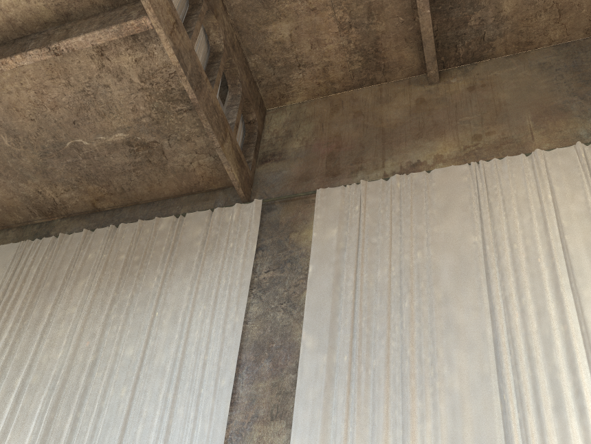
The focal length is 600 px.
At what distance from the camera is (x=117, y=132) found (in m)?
10.8

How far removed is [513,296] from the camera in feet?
25.7

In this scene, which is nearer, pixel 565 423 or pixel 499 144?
pixel 565 423

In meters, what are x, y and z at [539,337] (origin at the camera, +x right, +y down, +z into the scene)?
(2.98, 1.41, 7.34)

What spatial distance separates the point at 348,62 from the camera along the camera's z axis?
12.0m

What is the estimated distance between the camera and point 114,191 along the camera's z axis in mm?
11809

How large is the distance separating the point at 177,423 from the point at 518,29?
29.0ft

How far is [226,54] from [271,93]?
69.0 inches

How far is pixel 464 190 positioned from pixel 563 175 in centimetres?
137

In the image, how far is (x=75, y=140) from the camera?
1097 cm

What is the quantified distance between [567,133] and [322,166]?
13.0 feet

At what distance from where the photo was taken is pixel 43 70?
9985 mm

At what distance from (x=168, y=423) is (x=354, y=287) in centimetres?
323

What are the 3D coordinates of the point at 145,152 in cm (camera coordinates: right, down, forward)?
(-270, -123, 1104)

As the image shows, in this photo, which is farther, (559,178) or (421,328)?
(559,178)

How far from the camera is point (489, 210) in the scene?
900 centimetres

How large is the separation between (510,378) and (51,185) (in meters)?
9.08

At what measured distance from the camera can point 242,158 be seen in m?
11.0

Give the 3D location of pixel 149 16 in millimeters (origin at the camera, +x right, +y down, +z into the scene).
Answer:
(-1981, -2748, 8557)

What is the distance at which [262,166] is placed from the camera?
11602 mm

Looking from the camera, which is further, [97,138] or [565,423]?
[97,138]

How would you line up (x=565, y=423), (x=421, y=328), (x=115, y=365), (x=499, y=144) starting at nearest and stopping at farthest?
(x=565, y=423)
(x=421, y=328)
(x=115, y=365)
(x=499, y=144)

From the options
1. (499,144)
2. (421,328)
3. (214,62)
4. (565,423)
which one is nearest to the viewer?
(565,423)
